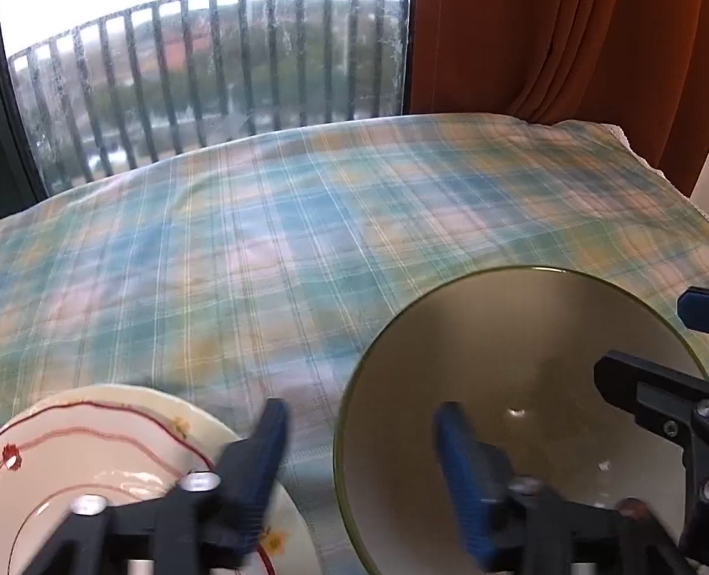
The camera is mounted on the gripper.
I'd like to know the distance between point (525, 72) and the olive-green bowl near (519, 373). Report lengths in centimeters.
It comes to 53cm.
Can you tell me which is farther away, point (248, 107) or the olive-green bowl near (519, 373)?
Point (248, 107) is further away.
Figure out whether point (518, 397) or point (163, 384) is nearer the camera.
Point (518, 397) is closer.
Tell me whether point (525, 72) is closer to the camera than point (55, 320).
Nope
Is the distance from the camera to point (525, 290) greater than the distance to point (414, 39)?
Nope
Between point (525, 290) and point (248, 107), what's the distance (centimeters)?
It's about 61cm.
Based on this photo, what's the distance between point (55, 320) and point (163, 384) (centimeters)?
That's roughly 13cm.
